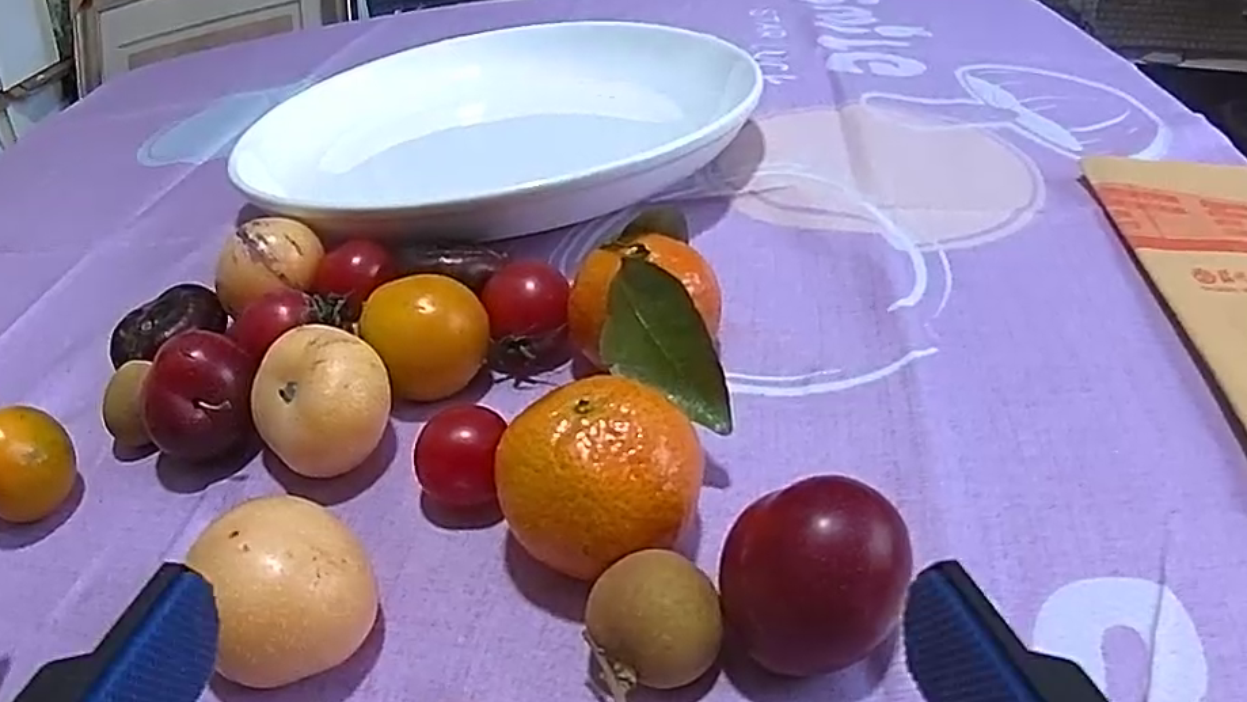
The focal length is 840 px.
required jaw opening for the brown longan near (656, 617): 2.9 centimeters
farther target (the red plum near (817, 572), the tangerine near (599, 477)): the tangerine
the tangerine near (599, 477) / the pale round fruit near (285, 595) distance: 7.1 centimeters
closer: the brown longan near (656, 617) or the empty white oval dish near (498, 122): the brown longan
